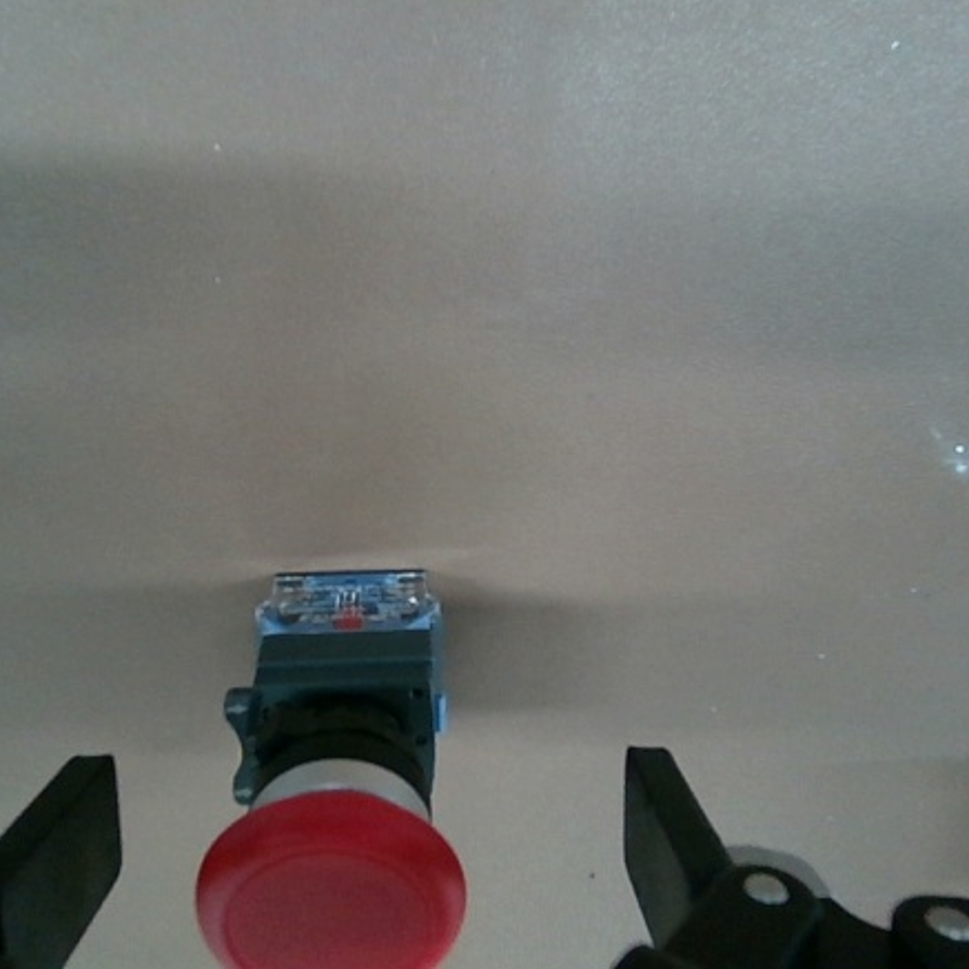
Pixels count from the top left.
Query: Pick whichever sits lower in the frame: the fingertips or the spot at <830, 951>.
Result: The spot at <830, 951> is lower in the frame.
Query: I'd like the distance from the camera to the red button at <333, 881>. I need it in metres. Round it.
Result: 0.12 m, roughly.
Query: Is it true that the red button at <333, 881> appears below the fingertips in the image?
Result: Yes.
